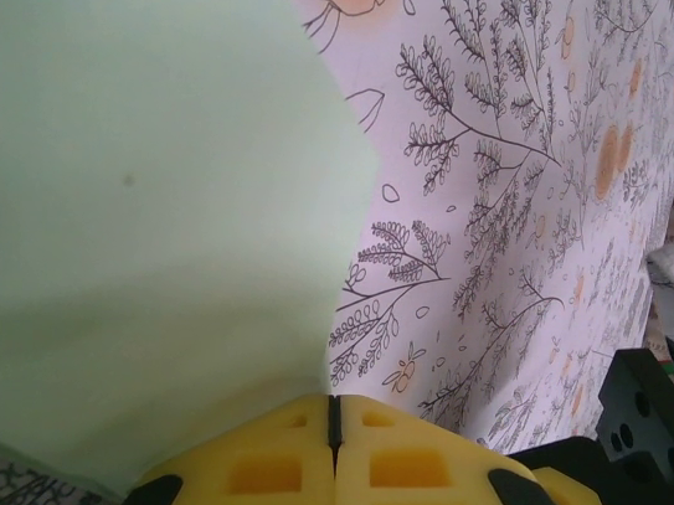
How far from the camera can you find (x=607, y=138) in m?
0.243

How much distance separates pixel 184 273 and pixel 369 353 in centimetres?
5.4

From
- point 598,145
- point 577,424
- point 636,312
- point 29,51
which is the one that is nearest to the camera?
point 29,51

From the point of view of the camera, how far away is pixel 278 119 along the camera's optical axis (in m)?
0.074

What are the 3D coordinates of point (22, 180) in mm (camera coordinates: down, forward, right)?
(-7, 49, -33)

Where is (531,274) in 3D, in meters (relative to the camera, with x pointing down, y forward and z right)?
(0.009, 0.190, 0.076)

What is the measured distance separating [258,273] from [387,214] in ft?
0.119

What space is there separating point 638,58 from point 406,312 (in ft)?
0.776

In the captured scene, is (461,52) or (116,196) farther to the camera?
(461,52)

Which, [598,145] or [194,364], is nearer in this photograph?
[194,364]

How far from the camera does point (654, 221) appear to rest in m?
0.447

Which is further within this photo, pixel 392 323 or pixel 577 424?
pixel 577 424

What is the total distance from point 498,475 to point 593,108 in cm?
19.7

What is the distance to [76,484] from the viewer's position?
0.061m

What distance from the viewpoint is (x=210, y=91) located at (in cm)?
6.4

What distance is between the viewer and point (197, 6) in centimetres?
5.9

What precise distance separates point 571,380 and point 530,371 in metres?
0.095

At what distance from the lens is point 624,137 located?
0.897ft

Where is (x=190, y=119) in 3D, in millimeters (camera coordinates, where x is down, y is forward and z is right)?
(-17, 62, -19)

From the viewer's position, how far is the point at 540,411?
0.820 ft

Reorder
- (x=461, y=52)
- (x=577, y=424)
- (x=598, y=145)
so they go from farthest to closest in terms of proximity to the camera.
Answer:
1. (x=577, y=424)
2. (x=598, y=145)
3. (x=461, y=52)

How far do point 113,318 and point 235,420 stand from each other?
30mm

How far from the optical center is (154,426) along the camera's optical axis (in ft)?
0.222
